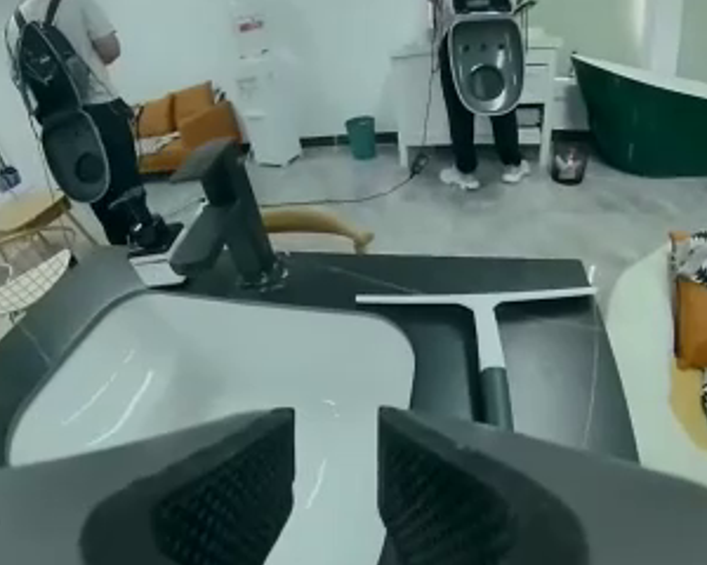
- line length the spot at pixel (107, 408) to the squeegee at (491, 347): 44.8cm
